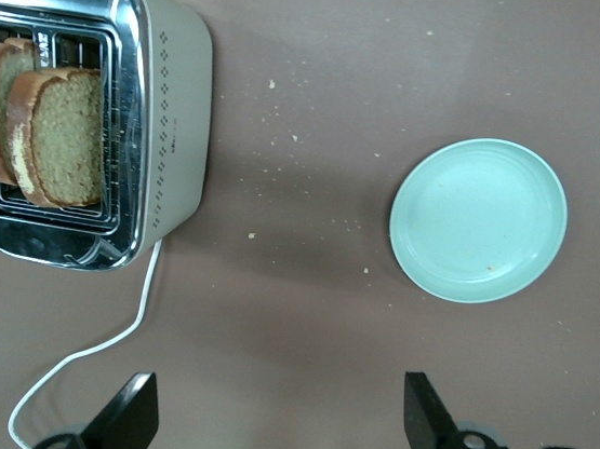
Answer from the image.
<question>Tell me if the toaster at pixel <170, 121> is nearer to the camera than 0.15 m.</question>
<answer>no</answer>
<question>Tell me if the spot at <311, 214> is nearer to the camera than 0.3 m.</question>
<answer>no</answer>
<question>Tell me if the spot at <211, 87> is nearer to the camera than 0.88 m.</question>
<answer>yes</answer>
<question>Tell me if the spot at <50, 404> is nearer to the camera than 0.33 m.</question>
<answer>no</answer>
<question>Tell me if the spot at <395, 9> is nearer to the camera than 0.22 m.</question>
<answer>no</answer>
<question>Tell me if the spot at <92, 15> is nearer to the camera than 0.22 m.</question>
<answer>no</answer>
